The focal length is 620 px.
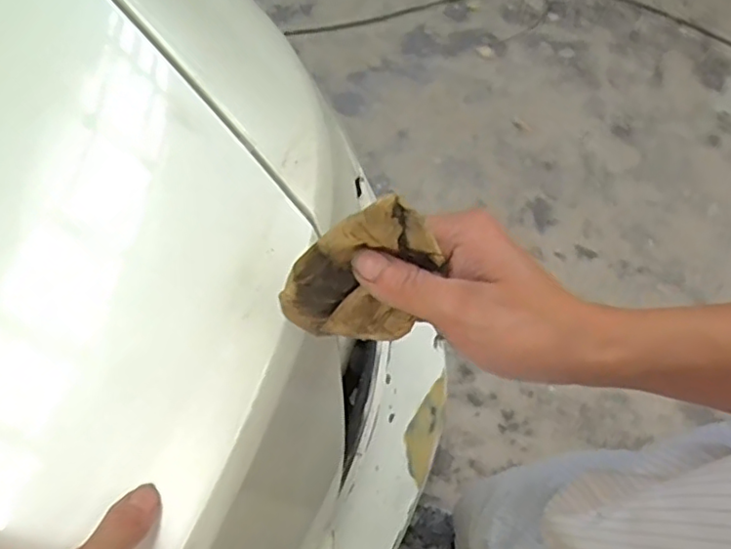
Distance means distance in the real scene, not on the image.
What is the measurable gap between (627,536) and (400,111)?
1381 mm

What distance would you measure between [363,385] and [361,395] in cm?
1.1

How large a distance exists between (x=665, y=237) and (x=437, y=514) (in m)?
0.842

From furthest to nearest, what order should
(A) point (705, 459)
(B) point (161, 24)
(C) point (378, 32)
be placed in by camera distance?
(C) point (378, 32) > (B) point (161, 24) > (A) point (705, 459)

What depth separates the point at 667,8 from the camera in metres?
1.699

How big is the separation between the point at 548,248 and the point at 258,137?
1.136m

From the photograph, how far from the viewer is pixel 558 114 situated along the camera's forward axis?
5.124 ft

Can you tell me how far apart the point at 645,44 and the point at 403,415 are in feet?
4.630

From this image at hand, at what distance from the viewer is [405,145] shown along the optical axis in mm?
1546

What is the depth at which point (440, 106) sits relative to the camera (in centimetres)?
156.3

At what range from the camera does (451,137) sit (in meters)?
1.555

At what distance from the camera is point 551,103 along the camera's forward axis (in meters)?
1.573

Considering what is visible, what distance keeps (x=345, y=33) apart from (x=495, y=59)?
0.411 meters

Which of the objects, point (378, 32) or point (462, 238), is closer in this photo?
point (462, 238)

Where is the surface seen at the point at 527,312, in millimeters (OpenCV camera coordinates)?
(76, 18, 292)

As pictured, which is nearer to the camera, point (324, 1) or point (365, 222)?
point (365, 222)

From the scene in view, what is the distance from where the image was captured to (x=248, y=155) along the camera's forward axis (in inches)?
17.09

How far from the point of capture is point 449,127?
156.0cm

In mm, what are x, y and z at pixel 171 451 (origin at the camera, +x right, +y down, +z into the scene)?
(-118, 107, 376)

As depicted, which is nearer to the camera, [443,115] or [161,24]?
[161,24]

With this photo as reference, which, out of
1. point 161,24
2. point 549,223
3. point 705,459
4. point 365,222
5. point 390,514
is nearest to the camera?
point 365,222

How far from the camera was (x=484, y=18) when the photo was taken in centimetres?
165.8

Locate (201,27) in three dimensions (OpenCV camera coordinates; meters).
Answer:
(-0.131, -0.197, 0.496)
